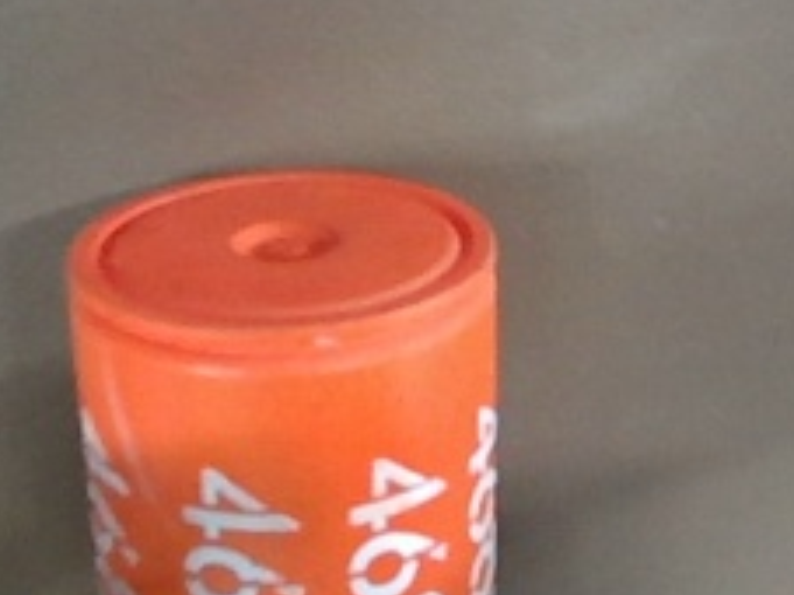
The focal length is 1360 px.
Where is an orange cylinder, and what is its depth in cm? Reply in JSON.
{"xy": [281, 327], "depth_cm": 12.9}
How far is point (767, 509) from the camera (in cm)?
19.7
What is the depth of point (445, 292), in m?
0.137
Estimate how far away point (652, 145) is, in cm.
17.5
